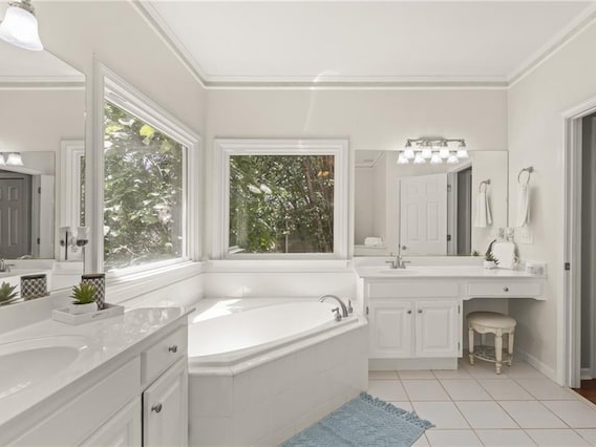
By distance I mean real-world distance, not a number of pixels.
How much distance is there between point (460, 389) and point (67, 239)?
8.95 ft

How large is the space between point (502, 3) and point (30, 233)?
293 centimetres

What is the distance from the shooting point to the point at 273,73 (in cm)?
347

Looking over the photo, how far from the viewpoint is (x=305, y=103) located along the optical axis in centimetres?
357

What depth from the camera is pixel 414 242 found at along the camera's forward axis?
11.8 feet

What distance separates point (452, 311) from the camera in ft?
9.99

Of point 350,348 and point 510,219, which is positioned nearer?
point 350,348

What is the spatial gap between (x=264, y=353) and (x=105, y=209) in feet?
4.30

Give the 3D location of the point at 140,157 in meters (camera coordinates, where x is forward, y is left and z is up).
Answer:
(2.70, 1.14, 0.47)

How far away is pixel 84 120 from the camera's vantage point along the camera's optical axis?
1827mm

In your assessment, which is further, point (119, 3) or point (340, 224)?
point (340, 224)

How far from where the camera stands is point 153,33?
254cm

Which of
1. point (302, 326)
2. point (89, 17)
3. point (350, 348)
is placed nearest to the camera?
point (89, 17)

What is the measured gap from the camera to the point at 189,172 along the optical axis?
340cm

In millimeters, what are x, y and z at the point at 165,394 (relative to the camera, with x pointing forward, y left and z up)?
(1467, 523, -673)

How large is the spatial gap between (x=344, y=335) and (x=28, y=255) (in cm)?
183

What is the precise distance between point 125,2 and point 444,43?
227 centimetres

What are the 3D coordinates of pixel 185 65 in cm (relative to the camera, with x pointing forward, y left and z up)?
(308, 93, 131)

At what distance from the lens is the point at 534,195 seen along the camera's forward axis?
314 centimetres

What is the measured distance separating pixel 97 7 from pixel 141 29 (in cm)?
45

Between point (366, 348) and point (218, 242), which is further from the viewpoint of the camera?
point (218, 242)

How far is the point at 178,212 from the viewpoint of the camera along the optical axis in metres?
3.29

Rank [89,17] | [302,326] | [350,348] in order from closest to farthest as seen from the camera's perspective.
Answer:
[89,17] < [350,348] < [302,326]
